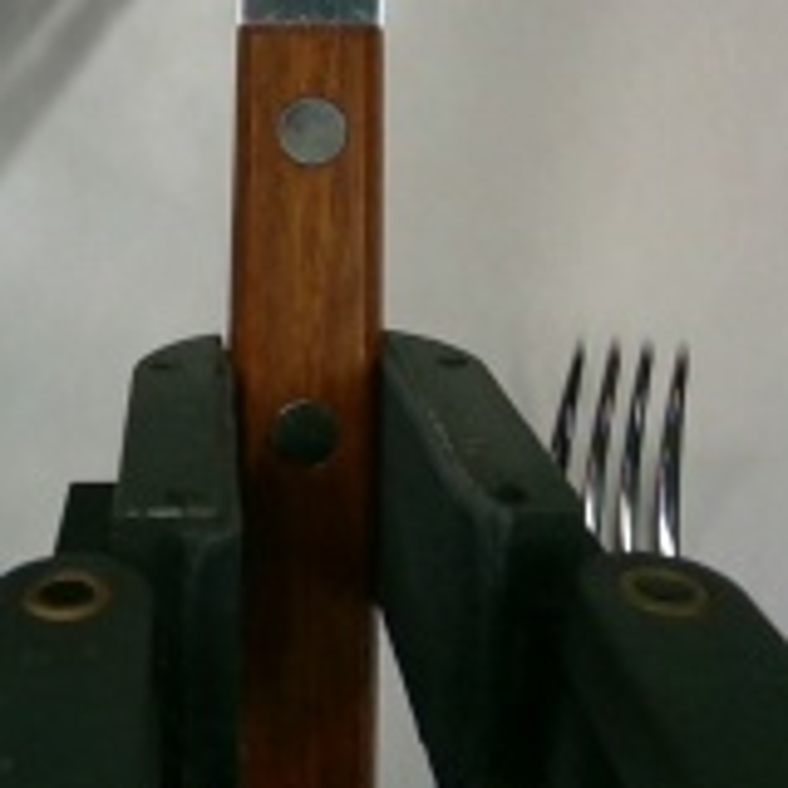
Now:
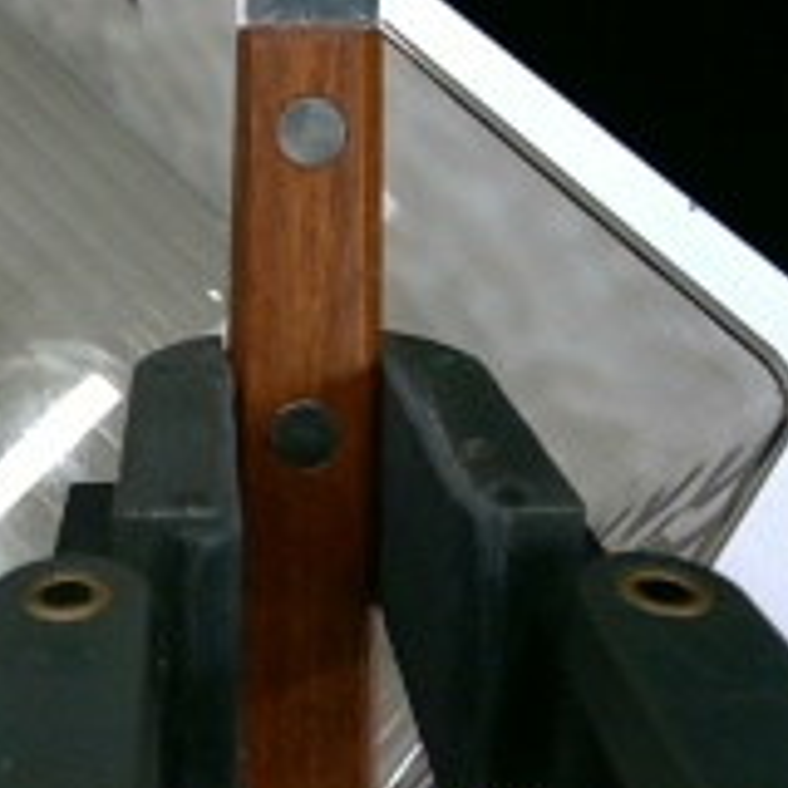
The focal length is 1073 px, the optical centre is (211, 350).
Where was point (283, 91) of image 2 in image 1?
moved
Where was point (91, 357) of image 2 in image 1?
out of view
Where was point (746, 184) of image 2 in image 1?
out of view
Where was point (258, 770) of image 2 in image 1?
on the gripper
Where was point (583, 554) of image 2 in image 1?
on the gripper
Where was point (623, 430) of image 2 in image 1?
out of view
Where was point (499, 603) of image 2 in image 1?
on the gripper
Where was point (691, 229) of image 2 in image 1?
out of view
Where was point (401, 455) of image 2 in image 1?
on the gripper
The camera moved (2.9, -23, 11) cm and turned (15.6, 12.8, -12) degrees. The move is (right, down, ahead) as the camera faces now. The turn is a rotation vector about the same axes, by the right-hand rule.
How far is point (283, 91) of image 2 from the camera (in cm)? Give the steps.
Same point in image 1: it moved, so can't triangulate
Estimated depth: about 8.9 cm
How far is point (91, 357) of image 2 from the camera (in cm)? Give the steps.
Same point in image 1: out of view, so can't triangulate
Estimated depth: about 24.4 cm
